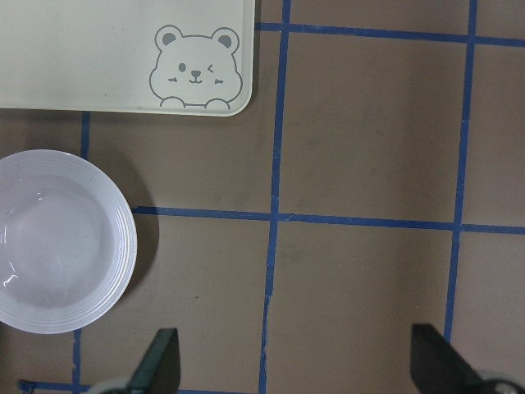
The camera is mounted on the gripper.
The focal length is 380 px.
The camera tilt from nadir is 3 degrees.
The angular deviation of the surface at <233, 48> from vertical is 90 degrees.
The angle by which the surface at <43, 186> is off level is 29 degrees.
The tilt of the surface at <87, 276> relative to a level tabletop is 26 degrees.
